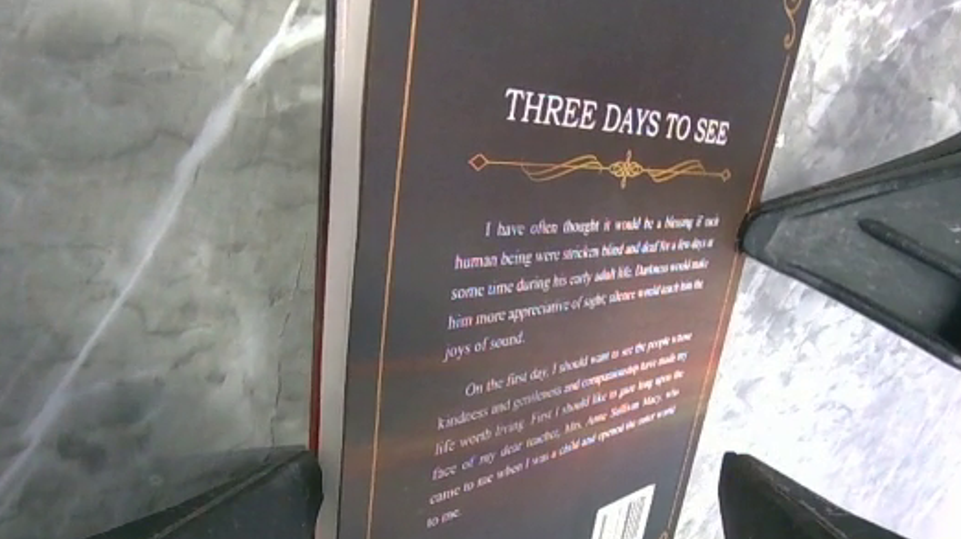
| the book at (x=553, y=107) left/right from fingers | 0.8 centimetres right |
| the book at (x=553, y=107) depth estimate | 15.0 centimetres |
